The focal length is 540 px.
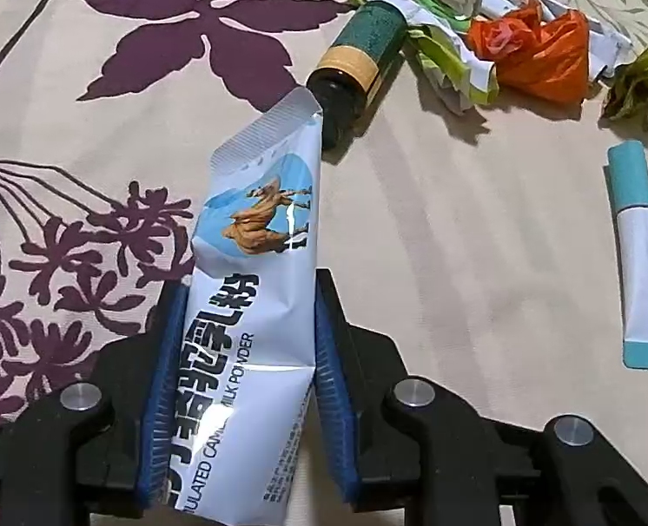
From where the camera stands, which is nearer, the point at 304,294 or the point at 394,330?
the point at 304,294

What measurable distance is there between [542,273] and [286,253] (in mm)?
96

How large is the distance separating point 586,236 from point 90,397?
0.542ft

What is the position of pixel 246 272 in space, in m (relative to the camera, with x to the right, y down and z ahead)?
(-0.016, 0.002, 0.111)

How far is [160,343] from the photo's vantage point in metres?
0.10

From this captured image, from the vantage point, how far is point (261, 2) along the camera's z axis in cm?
22.1

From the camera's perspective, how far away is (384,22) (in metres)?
0.19

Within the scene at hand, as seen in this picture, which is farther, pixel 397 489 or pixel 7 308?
pixel 7 308

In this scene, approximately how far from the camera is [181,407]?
0.327ft

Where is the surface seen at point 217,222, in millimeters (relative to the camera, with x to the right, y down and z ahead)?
(-24, -9, 119)

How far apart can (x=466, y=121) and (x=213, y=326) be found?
0.453 ft

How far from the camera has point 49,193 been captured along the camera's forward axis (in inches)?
5.94

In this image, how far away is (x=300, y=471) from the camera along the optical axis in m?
0.12

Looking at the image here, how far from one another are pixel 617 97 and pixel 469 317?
0.14m

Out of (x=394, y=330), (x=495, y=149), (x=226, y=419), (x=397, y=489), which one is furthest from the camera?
(x=495, y=149)

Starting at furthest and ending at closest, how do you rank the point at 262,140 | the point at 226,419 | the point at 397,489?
the point at 262,140 > the point at 226,419 > the point at 397,489

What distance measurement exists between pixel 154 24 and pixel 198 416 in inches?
6.89

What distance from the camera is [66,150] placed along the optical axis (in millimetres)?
161

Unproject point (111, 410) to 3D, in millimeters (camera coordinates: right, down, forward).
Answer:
(-32, 24, 77)

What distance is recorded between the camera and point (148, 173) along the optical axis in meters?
0.16

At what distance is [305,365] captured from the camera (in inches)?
4.11

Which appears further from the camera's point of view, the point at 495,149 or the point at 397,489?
the point at 495,149

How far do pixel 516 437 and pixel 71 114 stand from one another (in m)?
0.17
